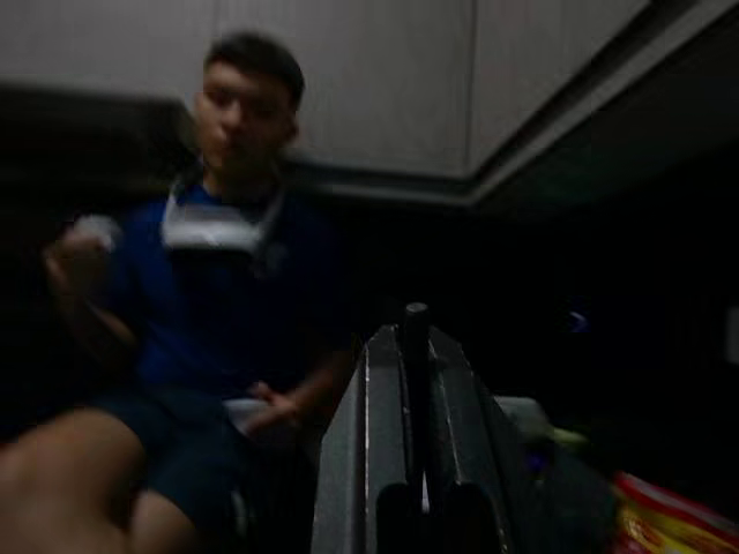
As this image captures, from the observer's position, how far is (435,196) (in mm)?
1133

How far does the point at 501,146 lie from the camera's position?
0.873 meters

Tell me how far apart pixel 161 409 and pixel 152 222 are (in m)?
0.349

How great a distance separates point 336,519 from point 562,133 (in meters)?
0.638

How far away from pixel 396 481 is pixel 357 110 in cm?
110.0

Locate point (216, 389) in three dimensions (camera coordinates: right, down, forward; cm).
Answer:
(-29.0, 22.4, 88.4)

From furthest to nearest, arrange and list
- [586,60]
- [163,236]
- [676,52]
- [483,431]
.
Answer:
[163,236]
[586,60]
[676,52]
[483,431]

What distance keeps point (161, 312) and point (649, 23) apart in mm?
853

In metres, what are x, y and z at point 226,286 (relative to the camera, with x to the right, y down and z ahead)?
(-0.270, 0.031, 0.887)

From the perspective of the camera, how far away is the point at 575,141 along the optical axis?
62.7 cm

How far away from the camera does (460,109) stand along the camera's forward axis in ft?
3.717

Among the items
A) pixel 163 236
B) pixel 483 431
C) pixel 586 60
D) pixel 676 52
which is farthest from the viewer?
pixel 163 236

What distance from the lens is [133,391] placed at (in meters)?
0.822

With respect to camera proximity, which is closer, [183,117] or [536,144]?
[536,144]

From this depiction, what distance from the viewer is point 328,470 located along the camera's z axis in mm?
72

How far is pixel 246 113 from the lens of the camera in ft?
2.618

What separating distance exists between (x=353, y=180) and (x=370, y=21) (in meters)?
0.365

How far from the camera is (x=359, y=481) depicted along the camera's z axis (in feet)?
0.226

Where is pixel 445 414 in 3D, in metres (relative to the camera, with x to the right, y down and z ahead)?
(0.012, 0.024, 0.078)

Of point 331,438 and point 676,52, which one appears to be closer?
point 331,438

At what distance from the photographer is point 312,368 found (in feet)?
3.066

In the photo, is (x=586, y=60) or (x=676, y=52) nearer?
(x=676, y=52)

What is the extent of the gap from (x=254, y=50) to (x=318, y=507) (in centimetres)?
82.5
